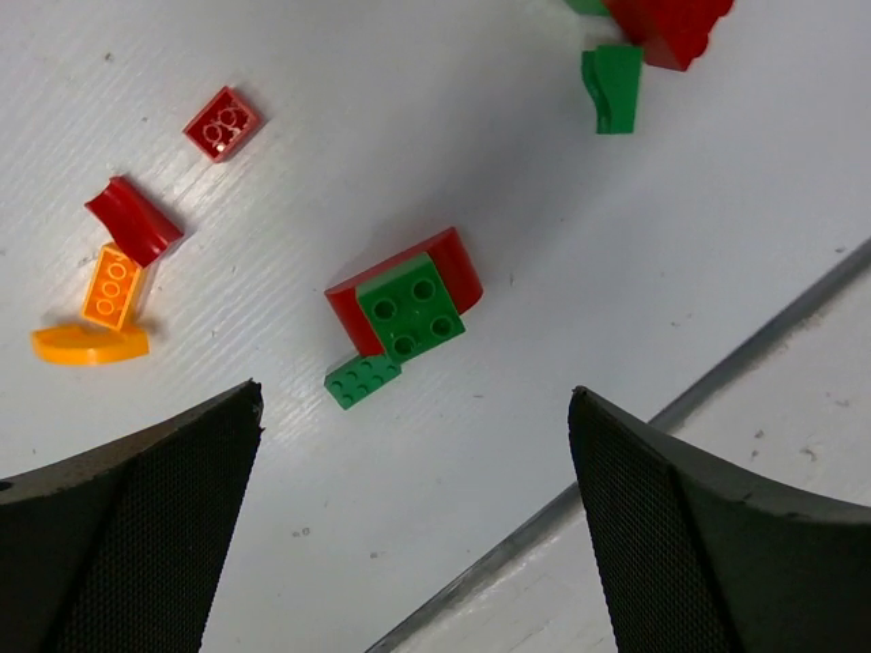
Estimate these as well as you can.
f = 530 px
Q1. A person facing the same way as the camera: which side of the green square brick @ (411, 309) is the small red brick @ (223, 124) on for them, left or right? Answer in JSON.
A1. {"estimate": "left"}

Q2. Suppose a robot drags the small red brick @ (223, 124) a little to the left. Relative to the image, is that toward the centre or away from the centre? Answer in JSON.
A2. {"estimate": "away from the centre"}

